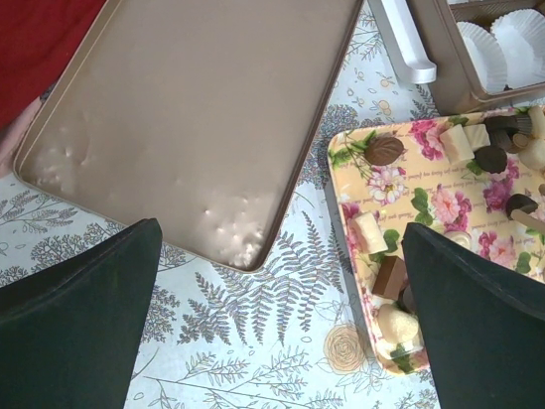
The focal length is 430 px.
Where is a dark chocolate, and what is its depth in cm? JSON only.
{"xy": [490, 156], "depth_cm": 42.2}
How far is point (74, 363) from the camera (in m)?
0.09
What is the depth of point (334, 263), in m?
0.37
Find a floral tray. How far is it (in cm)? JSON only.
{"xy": [432, 193], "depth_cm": 40.8}
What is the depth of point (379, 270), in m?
0.37
